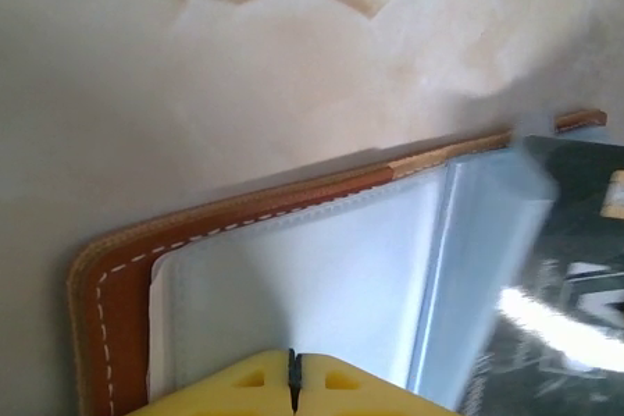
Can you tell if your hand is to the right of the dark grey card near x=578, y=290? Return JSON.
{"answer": false}
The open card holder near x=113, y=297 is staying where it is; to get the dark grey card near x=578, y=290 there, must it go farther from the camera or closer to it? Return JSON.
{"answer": "closer"}
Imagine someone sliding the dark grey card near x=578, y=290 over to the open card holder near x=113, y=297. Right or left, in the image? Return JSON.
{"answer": "left"}
